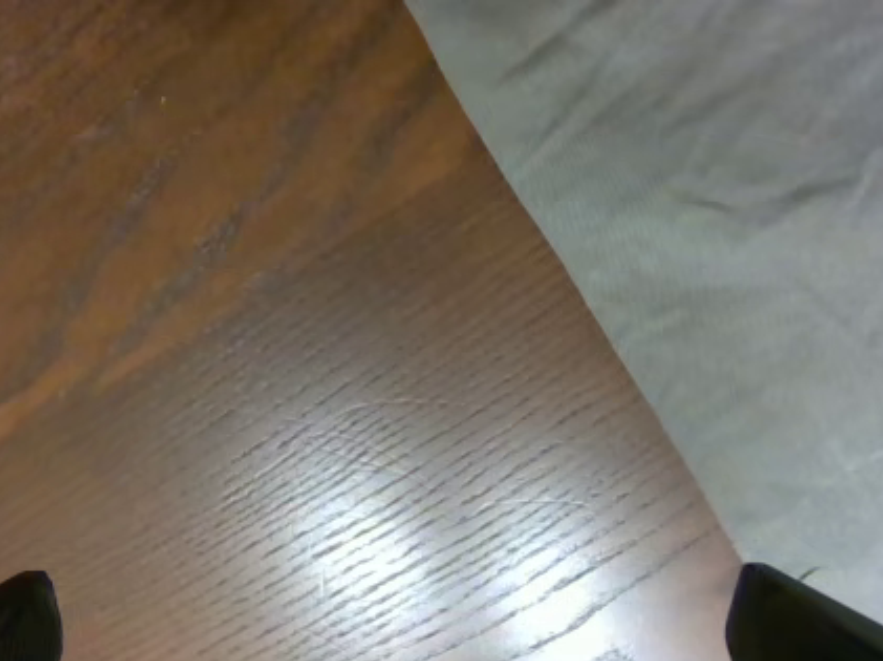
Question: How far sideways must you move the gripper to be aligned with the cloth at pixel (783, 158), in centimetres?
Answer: Right by 11 cm.

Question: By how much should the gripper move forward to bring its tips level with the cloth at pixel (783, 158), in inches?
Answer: 5 in.

